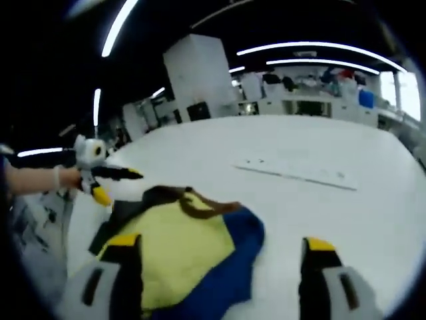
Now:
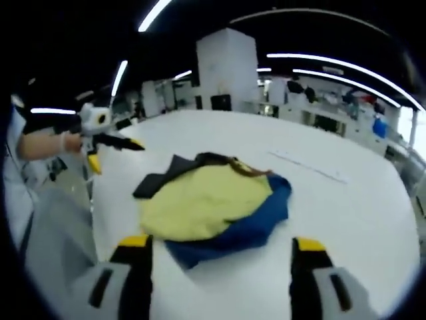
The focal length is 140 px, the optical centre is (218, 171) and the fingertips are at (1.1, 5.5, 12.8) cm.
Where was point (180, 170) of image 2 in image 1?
[124, 218]
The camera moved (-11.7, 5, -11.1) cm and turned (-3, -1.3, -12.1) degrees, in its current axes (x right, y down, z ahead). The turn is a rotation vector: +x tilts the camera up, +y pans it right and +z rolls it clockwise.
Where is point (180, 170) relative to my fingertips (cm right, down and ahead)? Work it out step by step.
Match in image 1: (124, 218)
Lens distortion: too large to triangulate
Depth by eye ≈ 35.5 cm
Right of the camera ≈ -9.9 cm
Down from the camera ≈ -0.4 cm
Offset = (right, down, depth) − fingertips = (-9.9, -0.4, 35.5) − (1.1, 5.5, 12.8) = (-11.0, -5.9, 22.7) cm
Between the fingers? no
